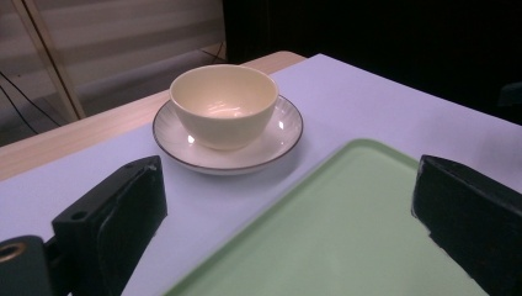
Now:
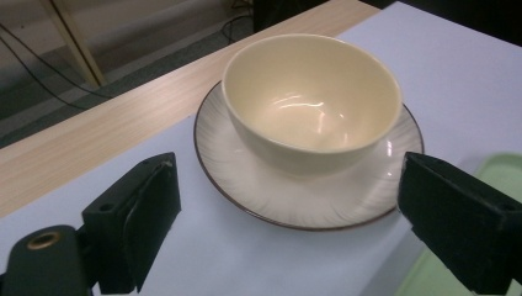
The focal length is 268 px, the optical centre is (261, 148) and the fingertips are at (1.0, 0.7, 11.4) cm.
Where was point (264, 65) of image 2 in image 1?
[199, 83]
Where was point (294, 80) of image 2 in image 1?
[221, 94]
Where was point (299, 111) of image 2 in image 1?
[225, 112]
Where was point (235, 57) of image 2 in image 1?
[179, 78]
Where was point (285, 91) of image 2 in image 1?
[215, 101]
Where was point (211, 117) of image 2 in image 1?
[166, 117]
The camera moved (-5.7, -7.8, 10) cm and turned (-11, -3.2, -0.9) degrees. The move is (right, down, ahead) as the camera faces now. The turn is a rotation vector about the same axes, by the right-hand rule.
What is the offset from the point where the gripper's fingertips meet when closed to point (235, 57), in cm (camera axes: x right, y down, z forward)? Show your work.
Same point in image 1: (179, 78)
Lens distortion: small
With the camera's turn undone = (179, 78) rotated by (11, 3.2, 0.9) degrees = (191, 20)
Shift in x = 191 - 235 = -44 px
Pixels from centre = 191 - 261 = -70 px
Depth = (focal length · move right - pixels from centre · move ahead) / shift = (268 · (-5.7) - (-70) · 10) / (-44) = (-1527.6 - (-700)) / (-44) = -827.6 / (-44) = 18.8 cm
Right of the camera = (x - centre x) · depth / focal length = (235 - 261) · 18.8 / 268 = -1.8 cm
Down from the camera = (y - centre y) · depth / focal length = (57 - 148) · 18.8 / 268 = -6.4 cm
From the fingertips = (right, down, depth) - fingertips = (-1.8, -6.4, 18.8) - (1.0, 0.7, 11.4) = (-2.8, -7.1, 7.4) cm
Between the fingers? no
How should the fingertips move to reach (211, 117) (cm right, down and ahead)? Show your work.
Same point in image 1: (166, 117)
Lens distortion: small
With the camera's turn undone = (166, 117) rotated by (11, 3.2, 0.9) degrees = (180, 63)
Shift in y = 63 - 117 = -54 px
Pixels from centre = 63 - 148 = -85 px
Depth = (focal length · move down - pixels from centre · move ahead) / shift = (268 · (-7.8) - (-85) · 10) / (-54) = (-2090.4 - (-850)) / (-54) = -1240.4 / (-54) = 23.0 cm
Right of the camera = (x - centre x) · depth / focal length = (211 - 261) · 23.0 / 268 = -4.3 cm
Down from the camera = (y - centre y) · depth / focal length = (117 - 148) · 23.0 / 268 = -2.7 cm
From the fingertips = (right, down, depth) - fingertips = (-4.3, -2.7, 23.0) - (1.0, 0.7, 11.4) = (-5.3, -3.4, 11.6) cm
Between the fingers? no
